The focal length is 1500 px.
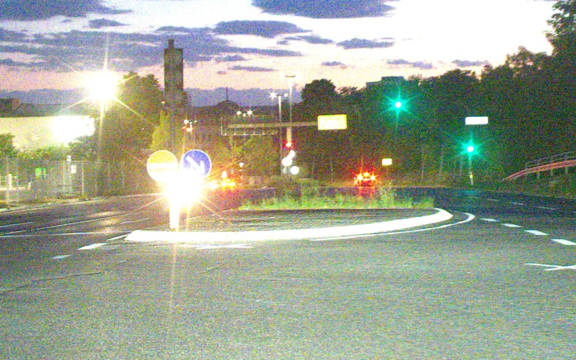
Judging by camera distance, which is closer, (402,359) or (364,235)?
(402,359)

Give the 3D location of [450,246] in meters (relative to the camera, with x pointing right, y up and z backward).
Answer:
(2.71, -1.09, -24.99)

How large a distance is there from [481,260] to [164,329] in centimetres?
925

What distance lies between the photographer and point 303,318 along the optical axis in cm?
1450

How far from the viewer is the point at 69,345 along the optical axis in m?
12.4

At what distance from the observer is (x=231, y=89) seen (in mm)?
28317

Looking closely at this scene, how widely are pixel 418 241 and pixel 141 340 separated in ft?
44.8

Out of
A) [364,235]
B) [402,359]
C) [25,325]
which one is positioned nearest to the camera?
[402,359]

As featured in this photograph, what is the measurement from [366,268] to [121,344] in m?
8.57

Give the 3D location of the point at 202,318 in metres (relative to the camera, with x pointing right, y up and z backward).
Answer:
(-0.83, -1.33, -14.52)

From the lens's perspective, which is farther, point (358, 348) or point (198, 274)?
point (198, 274)

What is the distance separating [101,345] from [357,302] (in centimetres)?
440

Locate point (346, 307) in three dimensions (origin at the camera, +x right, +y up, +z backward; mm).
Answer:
(606, -1312, -15606)

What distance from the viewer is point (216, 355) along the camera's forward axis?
38.6ft

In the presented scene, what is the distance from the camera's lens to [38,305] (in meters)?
15.8

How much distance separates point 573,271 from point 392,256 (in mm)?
3478

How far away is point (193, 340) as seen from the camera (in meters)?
12.8

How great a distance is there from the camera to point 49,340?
1283 cm

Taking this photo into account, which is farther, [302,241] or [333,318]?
[302,241]

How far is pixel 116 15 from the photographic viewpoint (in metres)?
28.2

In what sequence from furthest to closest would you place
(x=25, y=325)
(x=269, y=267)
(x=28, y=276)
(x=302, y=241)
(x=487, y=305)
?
(x=302, y=241), (x=269, y=267), (x=28, y=276), (x=487, y=305), (x=25, y=325)

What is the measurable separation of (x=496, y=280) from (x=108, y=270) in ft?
17.6

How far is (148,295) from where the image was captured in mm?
17008
